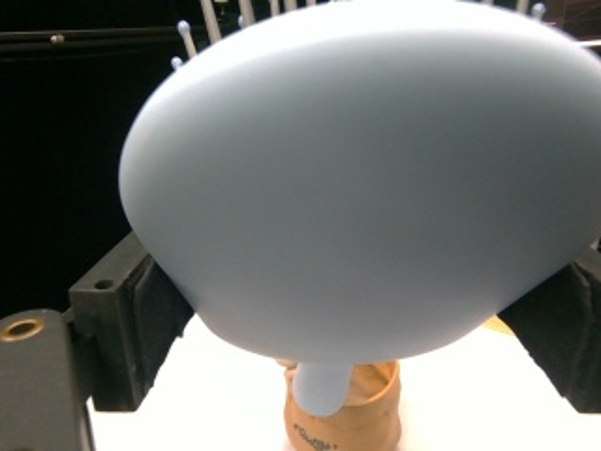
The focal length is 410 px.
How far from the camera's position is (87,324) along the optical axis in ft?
0.234

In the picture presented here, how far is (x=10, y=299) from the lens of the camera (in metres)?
1.078

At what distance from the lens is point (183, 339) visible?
0.444 m

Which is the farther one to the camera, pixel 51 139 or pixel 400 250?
pixel 51 139

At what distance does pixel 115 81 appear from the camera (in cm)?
112.3

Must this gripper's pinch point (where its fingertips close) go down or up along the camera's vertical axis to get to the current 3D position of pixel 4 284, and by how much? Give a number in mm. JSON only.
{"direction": "down", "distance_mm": 146}

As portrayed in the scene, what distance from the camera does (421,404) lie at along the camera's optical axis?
0.328 metres

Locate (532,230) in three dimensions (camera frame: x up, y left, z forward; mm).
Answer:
(-1, -36, 62)

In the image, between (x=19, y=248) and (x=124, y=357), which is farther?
(x=19, y=248)

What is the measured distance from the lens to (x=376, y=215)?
0.189 feet

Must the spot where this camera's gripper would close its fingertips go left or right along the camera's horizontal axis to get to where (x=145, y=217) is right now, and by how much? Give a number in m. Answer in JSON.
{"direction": "left", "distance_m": 0.036}

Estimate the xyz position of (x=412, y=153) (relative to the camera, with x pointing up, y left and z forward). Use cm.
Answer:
(0.9, -1.4, 5.2)

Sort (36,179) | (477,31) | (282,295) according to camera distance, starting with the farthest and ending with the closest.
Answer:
(36,179) → (282,295) → (477,31)

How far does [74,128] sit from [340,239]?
3.965 ft

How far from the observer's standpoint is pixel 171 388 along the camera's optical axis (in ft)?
1.245

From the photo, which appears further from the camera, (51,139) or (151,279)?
(51,139)

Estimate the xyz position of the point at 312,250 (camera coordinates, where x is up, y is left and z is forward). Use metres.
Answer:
(-0.004, -0.002, 0.062)

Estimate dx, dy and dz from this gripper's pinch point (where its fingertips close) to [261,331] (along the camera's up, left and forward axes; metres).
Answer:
(-0.014, 0.019, -0.034)

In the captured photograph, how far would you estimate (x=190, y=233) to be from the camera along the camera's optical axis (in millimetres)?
64

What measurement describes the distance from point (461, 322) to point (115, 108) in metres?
1.244

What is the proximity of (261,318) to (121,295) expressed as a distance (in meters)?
0.025

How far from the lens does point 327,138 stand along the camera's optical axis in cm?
5.1

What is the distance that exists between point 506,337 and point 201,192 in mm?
411

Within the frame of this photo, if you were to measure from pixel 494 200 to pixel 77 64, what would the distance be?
1.217 m

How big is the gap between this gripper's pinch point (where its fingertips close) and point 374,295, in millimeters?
44

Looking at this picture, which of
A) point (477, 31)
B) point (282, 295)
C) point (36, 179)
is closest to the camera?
point (477, 31)

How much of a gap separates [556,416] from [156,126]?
364 mm
